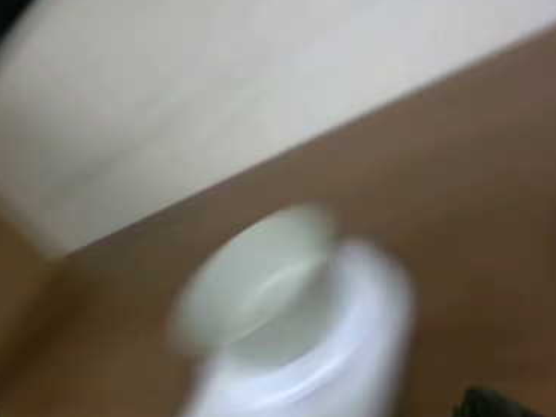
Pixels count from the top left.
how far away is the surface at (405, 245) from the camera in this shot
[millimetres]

395 mm.

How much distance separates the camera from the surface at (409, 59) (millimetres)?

594 mm.

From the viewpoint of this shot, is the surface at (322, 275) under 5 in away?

No.

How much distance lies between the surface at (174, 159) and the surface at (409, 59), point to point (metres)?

0.400 m.

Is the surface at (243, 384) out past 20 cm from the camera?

Yes.

